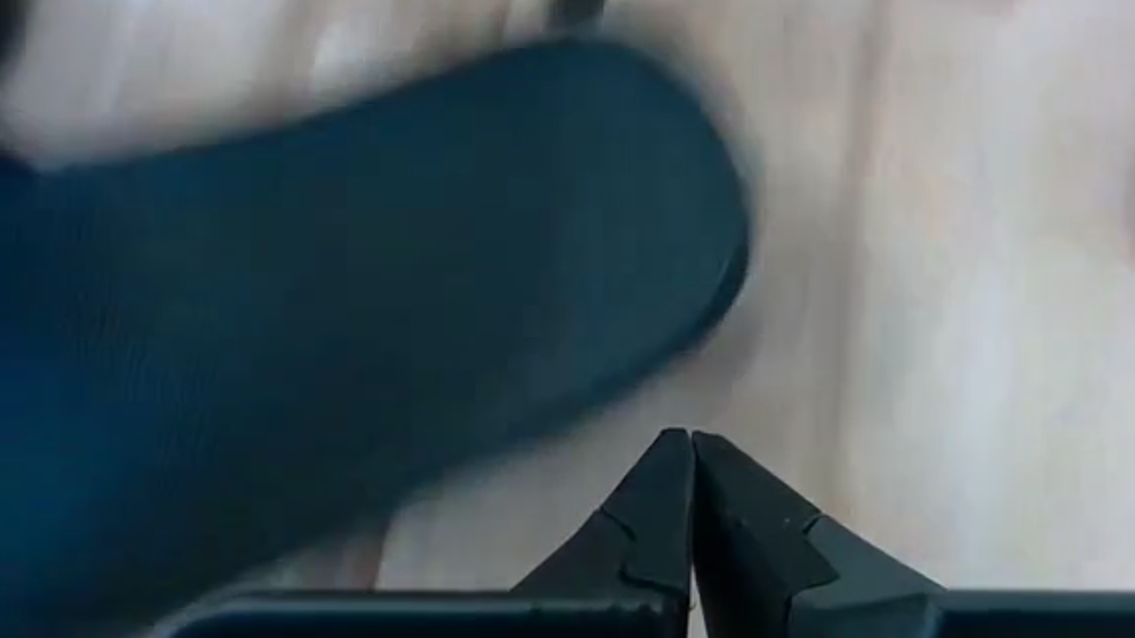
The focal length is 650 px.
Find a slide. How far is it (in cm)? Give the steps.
Pixel: (357, 285)
Endpoints: (220, 146), (398, 501)
Size in the image = √((398 − 220)² + (501 − 146)²) = 397 px
Physical size ≈ 9.1 cm
Depth = focal length × physical size / size in the image = 650 × 9.1 / 397 = 14.9 cm
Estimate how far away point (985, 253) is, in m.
0.16
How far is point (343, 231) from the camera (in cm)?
14.5
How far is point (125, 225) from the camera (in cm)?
14.3
